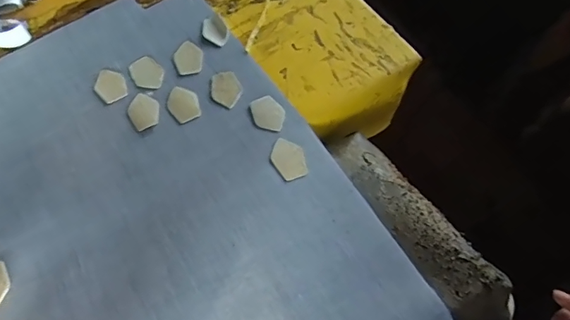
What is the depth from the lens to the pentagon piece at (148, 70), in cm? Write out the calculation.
Edges: (129, 72), (164, 72)
Real span across the view: about 4.7 cm
Apparent span = 164 - 129 = 35 px
Focal length: about 430 px
Depth = focal length * real span / apparent span = 430 * 4.7 / 35 = 57.7 cm
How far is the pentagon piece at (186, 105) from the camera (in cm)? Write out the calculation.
Edges: (181, 87), (181, 124)
Real span across the view: about 4.8 cm
Apparent span = 124 - 87 = 37 px
Depth = focal length * real span / apparent span = 430 * 4.8 / 37 = 55.8 cm
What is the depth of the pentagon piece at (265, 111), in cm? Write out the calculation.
Edges: (267, 95), (267, 130)
Real span across the view: about 4.5 cm
Apparent span = 130 - 95 = 35 px
Depth = focal length * real span / apparent span = 430 * 4.5 / 35 = 55.3 cm
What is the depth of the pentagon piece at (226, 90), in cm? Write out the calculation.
Edges: (228, 71), (228, 108)
Real span across the view: about 5.0 cm
Apparent span = 108 - 71 = 37 px
Depth = focal length * real span / apparent span = 430 * 5.0 / 37 = 58.1 cm
